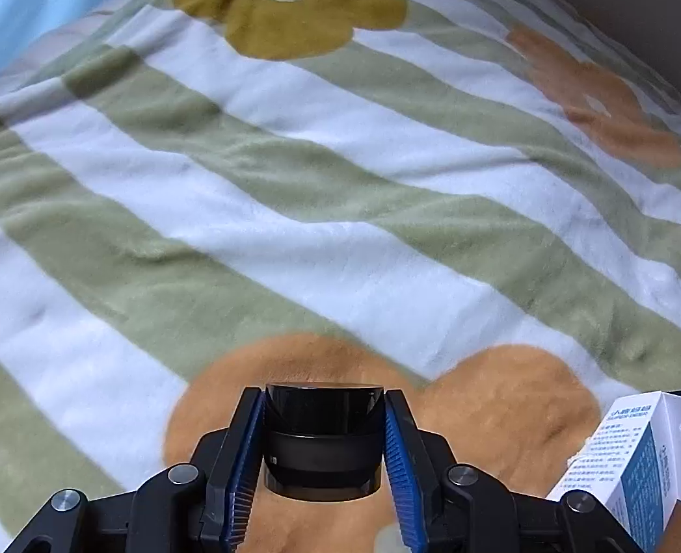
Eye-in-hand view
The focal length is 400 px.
1. What's the z-distance of point 579,329 from the camera?
24.1cm.
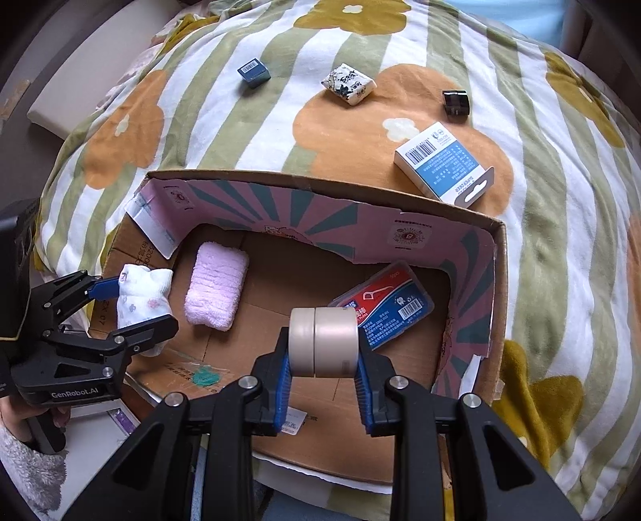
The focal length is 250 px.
2. What's the z-distance of point 438,171 from the camera?
19.6cm.
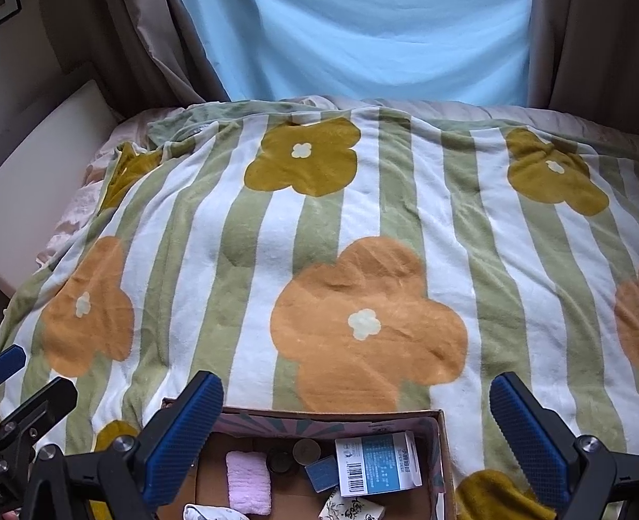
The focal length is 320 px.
3. What's the z-distance of point 452,130 from the camera?
62.4cm.
